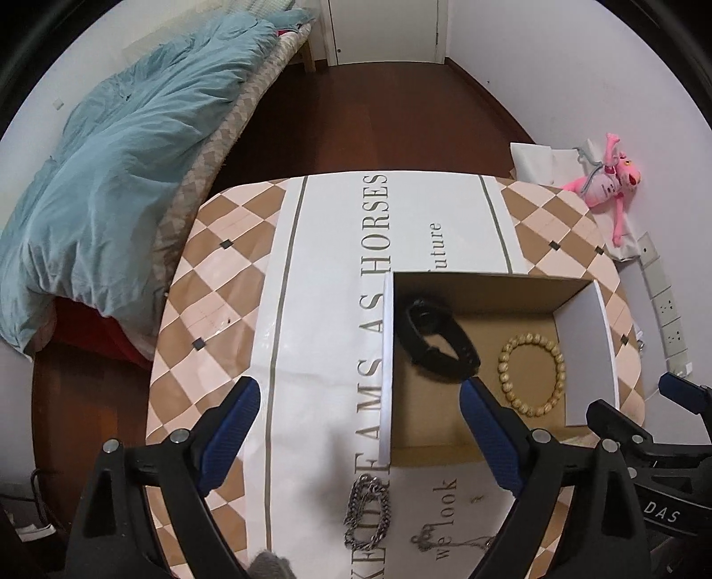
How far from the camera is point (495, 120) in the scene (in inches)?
43.00

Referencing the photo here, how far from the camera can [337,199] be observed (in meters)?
0.296

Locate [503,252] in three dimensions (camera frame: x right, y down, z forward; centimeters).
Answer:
(15.3, -5.3, 25.5)

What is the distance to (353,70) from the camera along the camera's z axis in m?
1.452

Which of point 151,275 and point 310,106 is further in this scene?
point 310,106

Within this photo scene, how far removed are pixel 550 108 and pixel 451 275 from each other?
1166 mm

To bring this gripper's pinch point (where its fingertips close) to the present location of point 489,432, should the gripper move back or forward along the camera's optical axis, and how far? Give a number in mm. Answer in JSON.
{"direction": "back", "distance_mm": 50}

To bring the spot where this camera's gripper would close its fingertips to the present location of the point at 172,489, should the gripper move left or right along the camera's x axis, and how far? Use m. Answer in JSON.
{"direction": "left", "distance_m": 0.046}

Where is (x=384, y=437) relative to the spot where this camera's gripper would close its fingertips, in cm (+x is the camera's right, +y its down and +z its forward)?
(1.5, 3.8, 0.5)

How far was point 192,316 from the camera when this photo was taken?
0.250m

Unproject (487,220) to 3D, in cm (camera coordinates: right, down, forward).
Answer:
(14.5, -9.2, 27.2)

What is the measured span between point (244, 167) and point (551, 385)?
4.099ft

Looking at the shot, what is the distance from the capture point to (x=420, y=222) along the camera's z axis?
0.275m

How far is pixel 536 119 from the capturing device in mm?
804

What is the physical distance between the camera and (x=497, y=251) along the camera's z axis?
0.255 metres

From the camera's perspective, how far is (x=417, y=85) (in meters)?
1.283

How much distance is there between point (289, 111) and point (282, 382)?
153.3 cm

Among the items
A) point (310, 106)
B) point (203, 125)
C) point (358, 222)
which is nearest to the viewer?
point (358, 222)

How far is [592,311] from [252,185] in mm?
402

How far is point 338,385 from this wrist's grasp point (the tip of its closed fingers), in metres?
0.093

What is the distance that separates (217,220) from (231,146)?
0.297 m

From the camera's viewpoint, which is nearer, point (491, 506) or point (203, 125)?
point (491, 506)

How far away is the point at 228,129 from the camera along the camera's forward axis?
447mm

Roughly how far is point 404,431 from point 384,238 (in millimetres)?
181

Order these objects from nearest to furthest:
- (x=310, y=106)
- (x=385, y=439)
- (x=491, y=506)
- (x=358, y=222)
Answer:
(x=385, y=439) < (x=491, y=506) < (x=358, y=222) < (x=310, y=106)

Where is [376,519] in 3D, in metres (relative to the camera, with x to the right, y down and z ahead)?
(0.015, 0.173, 0.168)

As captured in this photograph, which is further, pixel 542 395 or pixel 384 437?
pixel 542 395
